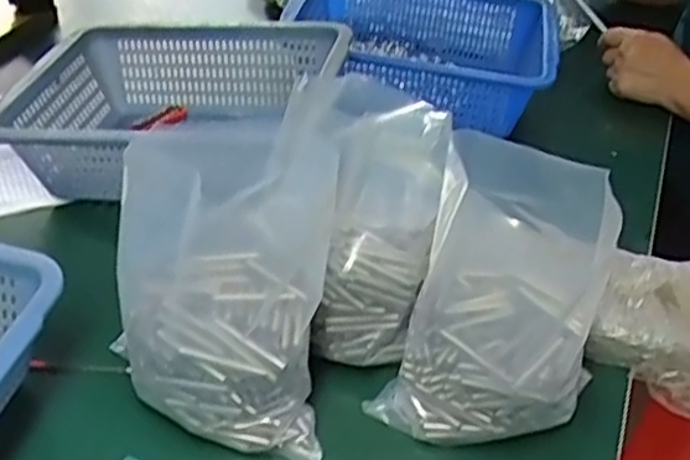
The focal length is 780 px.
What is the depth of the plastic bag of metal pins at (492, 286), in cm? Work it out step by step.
Edge pixels: (550, 154), (453, 445)
Actual span ≈ 21.8 cm
Span in the image = √((550 − 453)² + (445 − 154)²) = 307 px
Distance from the camera = focal length × actual span ÷ span in the image = 780 × 21.8 ÷ 307 = 55.4 cm
